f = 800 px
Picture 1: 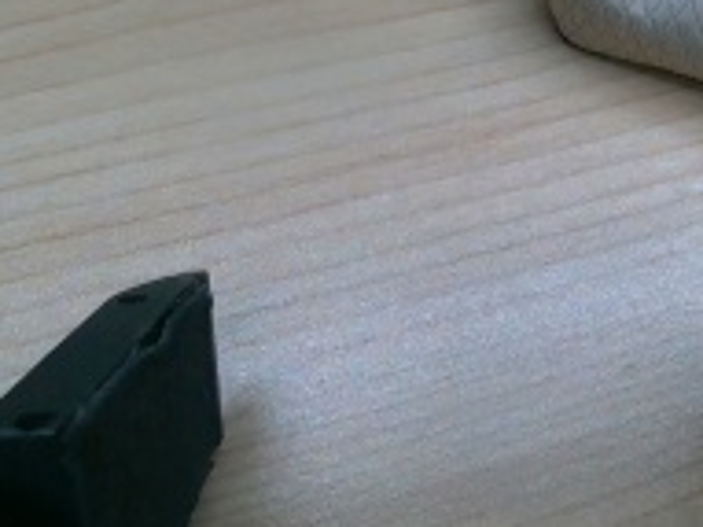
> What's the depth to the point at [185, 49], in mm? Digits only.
140
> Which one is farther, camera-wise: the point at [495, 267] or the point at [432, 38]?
point at [432, 38]
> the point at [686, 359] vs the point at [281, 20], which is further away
point at [281, 20]
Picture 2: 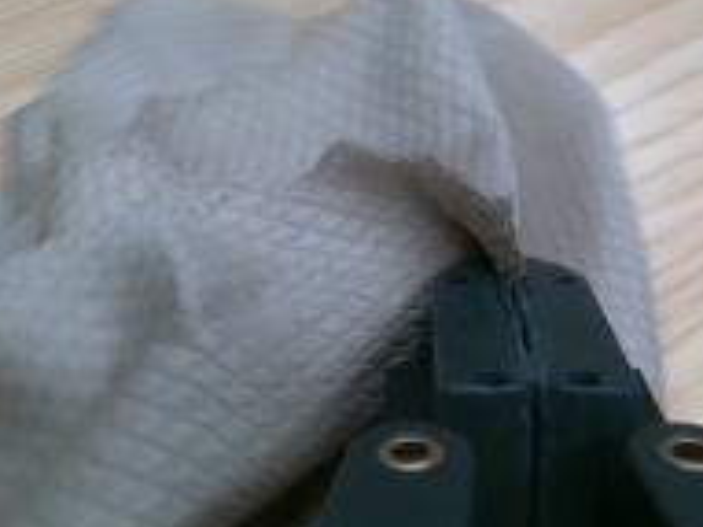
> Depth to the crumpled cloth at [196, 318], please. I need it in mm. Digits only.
97
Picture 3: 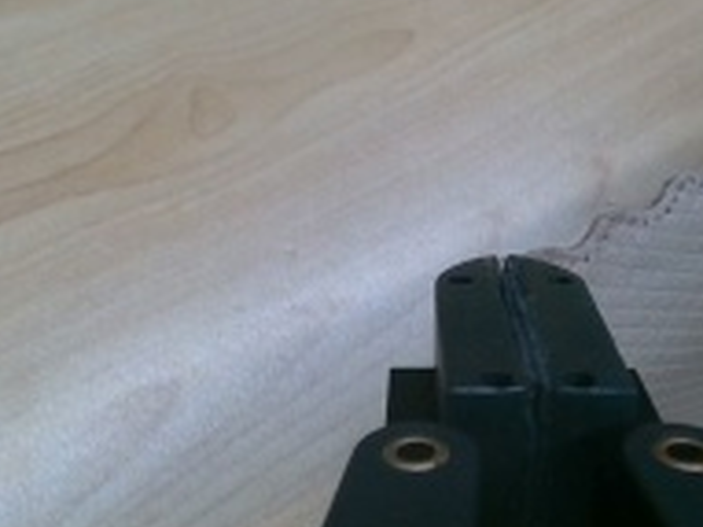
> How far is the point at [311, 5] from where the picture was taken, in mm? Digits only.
216
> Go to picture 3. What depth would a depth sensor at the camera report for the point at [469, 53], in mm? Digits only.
213
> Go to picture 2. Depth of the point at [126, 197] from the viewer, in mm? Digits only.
115
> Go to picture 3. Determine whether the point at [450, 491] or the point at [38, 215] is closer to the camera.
point at [450, 491]
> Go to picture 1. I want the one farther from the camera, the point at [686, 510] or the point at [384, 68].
point at [384, 68]
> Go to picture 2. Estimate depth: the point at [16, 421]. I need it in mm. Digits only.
97
